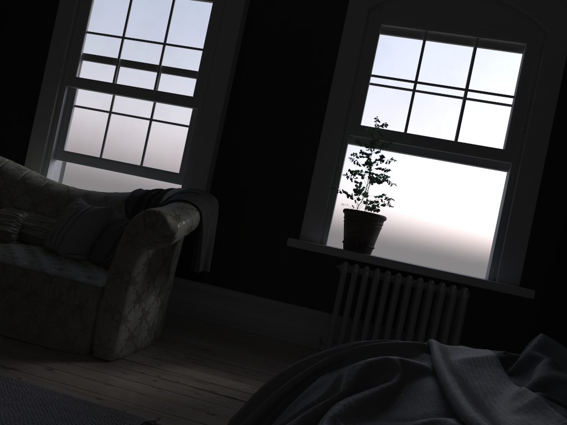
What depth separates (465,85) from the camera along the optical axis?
4175mm

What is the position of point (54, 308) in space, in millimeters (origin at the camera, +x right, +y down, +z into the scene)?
(-1386, 522, 2971)

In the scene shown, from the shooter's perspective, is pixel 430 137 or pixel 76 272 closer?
pixel 76 272

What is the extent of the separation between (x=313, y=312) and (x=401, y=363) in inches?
120

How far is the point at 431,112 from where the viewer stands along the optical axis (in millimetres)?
4208

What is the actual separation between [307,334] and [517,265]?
1.84 metres

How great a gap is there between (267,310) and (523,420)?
3.51 metres

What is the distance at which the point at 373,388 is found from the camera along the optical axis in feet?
3.90

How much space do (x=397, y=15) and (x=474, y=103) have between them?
1011 mm

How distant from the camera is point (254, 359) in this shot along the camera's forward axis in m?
3.60

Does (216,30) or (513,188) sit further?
(216,30)

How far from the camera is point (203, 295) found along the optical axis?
178 inches

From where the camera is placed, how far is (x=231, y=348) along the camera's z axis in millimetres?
3761

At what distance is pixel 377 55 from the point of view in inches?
169

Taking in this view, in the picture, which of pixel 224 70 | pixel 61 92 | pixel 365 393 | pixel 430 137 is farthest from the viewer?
pixel 61 92

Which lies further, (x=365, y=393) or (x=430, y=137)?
(x=430, y=137)

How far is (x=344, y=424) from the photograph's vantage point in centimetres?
102

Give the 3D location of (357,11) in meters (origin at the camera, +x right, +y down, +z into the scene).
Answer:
(0.65, -1.85, 4.29)

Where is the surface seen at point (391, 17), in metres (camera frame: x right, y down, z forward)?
(0.94, -1.79, 4.28)

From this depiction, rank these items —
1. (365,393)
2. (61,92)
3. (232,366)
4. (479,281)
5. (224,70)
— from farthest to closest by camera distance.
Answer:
(61,92) → (224,70) → (479,281) → (232,366) → (365,393)

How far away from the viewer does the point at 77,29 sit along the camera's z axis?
4.76m

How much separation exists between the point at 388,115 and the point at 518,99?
3.48ft

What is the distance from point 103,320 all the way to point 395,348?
1920 millimetres
